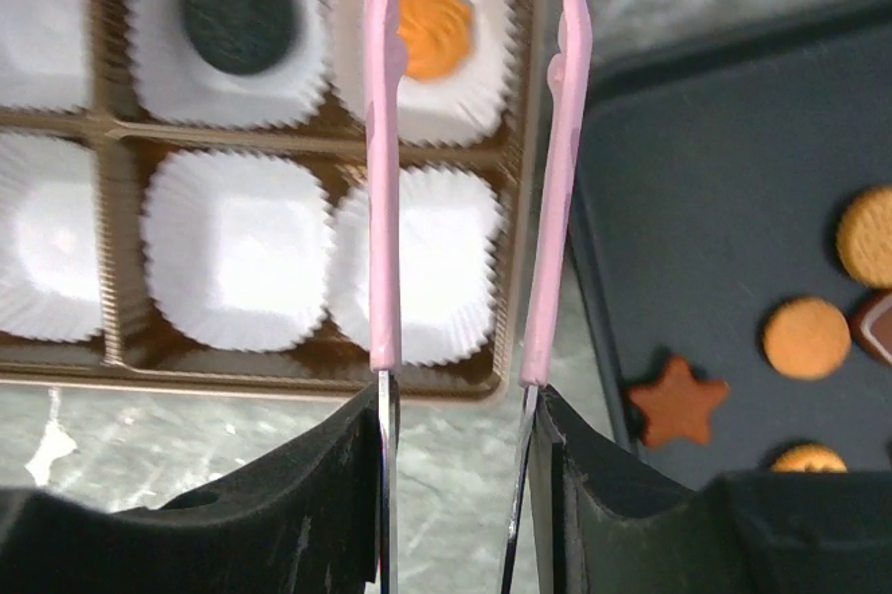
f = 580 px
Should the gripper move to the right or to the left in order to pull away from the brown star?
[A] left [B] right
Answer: A
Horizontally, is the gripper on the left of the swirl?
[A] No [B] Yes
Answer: A
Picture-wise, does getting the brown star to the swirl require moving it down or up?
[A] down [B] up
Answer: B
